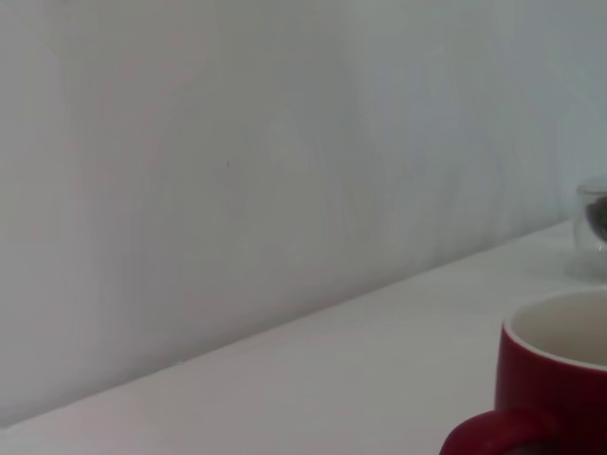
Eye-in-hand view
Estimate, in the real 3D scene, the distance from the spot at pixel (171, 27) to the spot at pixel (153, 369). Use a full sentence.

The direct distance between the spot at pixel (171, 27) and the spot at pixel (153, 369) works out to 29.8 centimetres.

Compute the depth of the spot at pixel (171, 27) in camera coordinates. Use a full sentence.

The photo places the spot at pixel (171, 27) at a depth of 48.7 centimetres.

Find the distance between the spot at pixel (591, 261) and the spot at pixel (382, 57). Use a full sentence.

The segment joining the spot at pixel (591, 261) and the spot at pixel (382, 57) has a length of 29.3 centimetres.

